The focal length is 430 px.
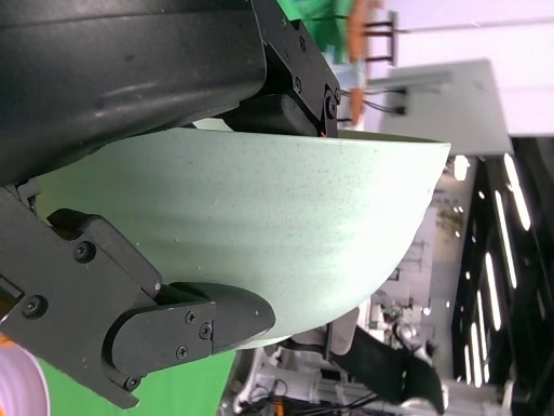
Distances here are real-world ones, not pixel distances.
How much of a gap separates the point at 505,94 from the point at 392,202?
7.283 feet

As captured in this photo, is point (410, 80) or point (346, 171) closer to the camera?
point (346, 171)

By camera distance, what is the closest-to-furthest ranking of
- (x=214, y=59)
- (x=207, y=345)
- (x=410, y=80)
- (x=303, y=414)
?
(x=214, y=59) < (x=207, y=345) < (x=410, y=80) < (x=303, y=414)

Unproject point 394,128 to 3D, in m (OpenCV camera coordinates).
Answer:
(0.349, -0.237, 1.259)

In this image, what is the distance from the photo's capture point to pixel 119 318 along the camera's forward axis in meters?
0.101

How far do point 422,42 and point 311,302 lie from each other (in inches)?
77.88

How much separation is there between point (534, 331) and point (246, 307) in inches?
242.34

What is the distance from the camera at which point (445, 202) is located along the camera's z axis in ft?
18.147

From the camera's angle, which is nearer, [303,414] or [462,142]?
[462,142]

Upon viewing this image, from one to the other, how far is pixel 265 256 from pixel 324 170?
35mm

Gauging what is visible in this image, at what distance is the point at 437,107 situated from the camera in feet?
4.182

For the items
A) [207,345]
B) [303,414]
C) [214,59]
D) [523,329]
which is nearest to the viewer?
[214,59]

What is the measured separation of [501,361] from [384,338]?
3941 millimetres

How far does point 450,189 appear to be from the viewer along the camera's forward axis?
550.1 cm

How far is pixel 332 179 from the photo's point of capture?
13.4cm

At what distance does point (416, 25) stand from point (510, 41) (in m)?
0.405

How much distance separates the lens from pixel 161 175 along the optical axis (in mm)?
124

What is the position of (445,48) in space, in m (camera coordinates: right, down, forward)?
(0.746, -0.708, 1.867)

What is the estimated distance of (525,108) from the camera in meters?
2.076

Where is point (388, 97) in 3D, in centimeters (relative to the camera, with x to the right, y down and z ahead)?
(35.9, -35.5, 136.7)

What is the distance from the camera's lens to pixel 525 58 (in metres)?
1.845

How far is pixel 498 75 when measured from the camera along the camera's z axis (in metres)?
1.939

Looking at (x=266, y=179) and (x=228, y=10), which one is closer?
(x=228, y=10)
